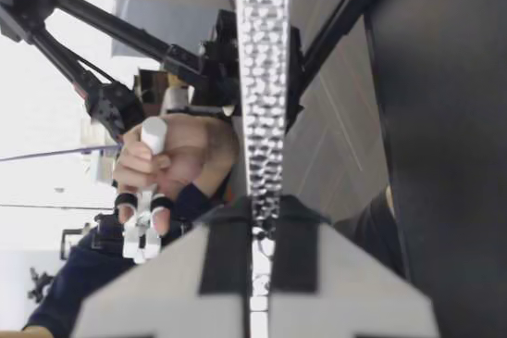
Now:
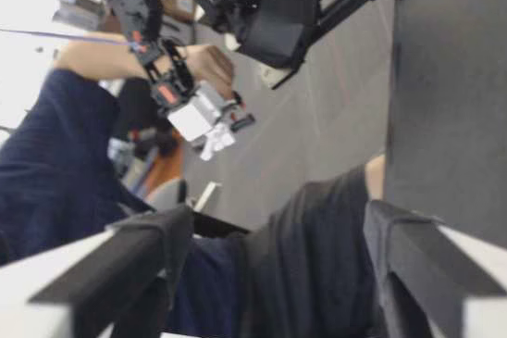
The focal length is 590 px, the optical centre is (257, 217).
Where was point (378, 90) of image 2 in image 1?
hidden
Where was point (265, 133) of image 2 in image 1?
[311, 179]
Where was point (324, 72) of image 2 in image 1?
[351, 105]
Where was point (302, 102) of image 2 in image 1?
[338, 139]
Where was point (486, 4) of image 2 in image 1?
[444, 8]
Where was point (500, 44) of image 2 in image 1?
[466, 43]
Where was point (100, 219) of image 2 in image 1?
hidden
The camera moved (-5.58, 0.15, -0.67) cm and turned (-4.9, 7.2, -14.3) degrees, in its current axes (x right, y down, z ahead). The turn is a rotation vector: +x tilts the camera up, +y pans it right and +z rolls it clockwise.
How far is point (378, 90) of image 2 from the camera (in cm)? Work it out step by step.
In image 1: hidden, so can't triangulate
Depth by eye ≈ 178.9 cm
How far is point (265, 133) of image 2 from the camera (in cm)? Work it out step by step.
In image 1: (311, 179)
Lens distortion: small
With the camera's turn undone = (311, 179) rotated by (4.9, -7.2, 14.3) degrees = (252, 134)
Disparity in x = 252 − 265 = -13 px
Pixels from centre = 252 − 257 = -5 px
Depth = (focal length × move right − pixels from centre × move ahead) ÷ disparity = (590 × (-5.58) − (-5) × (-0.67)) ÷ (-13) = (-3292.2 − 3.35) ÷ (-13) = -3295.55 ÷ (-13) = 253.5 cm
